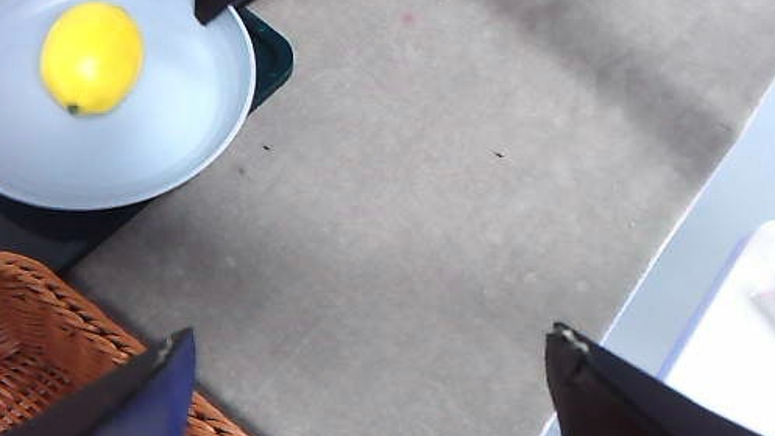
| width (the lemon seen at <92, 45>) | 60 mm |
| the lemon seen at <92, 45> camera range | 438 mm |
